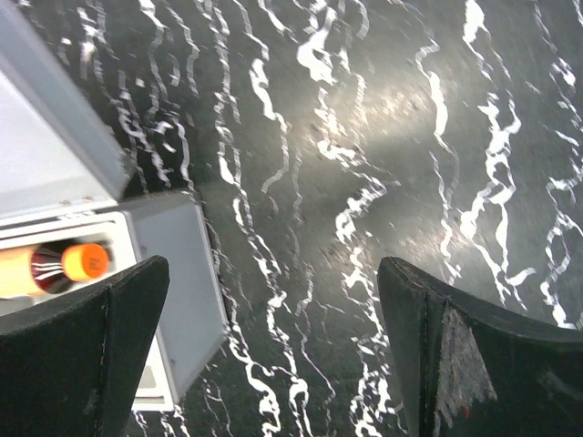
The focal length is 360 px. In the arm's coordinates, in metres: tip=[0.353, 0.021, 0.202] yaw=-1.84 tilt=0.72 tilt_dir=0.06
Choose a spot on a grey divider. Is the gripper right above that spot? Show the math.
Grey divider: pixel (167, 222)
Going straight down, the gripper lands at: (334, 199)
Offset right in the picture: about -0.133 m
Offset up in the picture: about -0.016 m
Picture right, in the arm's axes = (cos(yaw), sin(yaw)) = (cos(-1.84), sin(-1.84)) = (-0.266, -0.964)
Picture up, in the arm's axes = (-sin(yaw), cos(yaw)) = (0.964, -0.266)
Move = offset right * picture right + offset up * picture up = -0.133 * (-0.266, -0.964) + (-0.016) * (0.964, -0.266) = (0.020, 0.132) m
New position = tip + move = (0.353, 0.021) + (0.020, 0.132) = (0.373, 0.153) m
Length of the move = sqrt(0.020^2 + 0.132^2) = 0.134 m
Lined up (within 0.02 m)? 0.134 >= 0.02, so no
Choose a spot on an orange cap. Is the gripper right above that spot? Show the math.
Orange cap: pixel (86, 261)
Going straight down, the gripper lands at: (334, 199)
Offset right in the picture: about -0.175 m
Offset up in the picture: about -0.040 m
Picture right, in the arm's axes = (cos(yaw), sin(yaw)) = (cos(-1.84), sin(-1.84)) = (-0.266, -0.964)
Picture up, in the arm's axes = (-sin(yaw), cos(yaw)) = (0.964, -0.266)
Move = offset right * picture right + offset up * picture up = -0.175 * (-0.266, -0.964) + (-0.040) * (0.964, -0.266) = (0.008, 0.179) m
New position = tip + move = (0.353, 0.021) + (0.008, 0.179) = (0.361, 0.200) m
Length of the move = sqrt(0.008^2 + 0.179^2) = 0.179 m
Lined up (within 0.02 m)? 0.179 >= 0.02, so no
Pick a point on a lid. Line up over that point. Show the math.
Lid: pixel (47, 105)
Going straight down, the gripper lands at: (334, 199)
Offset right in the picture: about -0.143 m
Offset up in the picture: about 0.071 m
Picture right, in the arm's axes = (cos(yaw), sin(yaw)) = (cos(-1.84), sin(-1.84)) = (-0.266, -0.964)
Picture up, in the arm's axes = (-sin(yaw), cos(yaw)) = (0.964, -0.266)
Move = offset right * picture right + offset up * picture up = -0.143 * (-0.266, -0.964) + 0.071 * (0.964, -0.266) = (0.106, 0.119) m
New position = tip + move = (0.353, 0.021) + (0.106, 0.119) = (0.459, 0.140) m
Length of the move = sqrt(0.106^2 + 0.119^2) = 0.159 m
Lined up to begin with (within 0.02 m)? 0.159 >= 0.02, so no
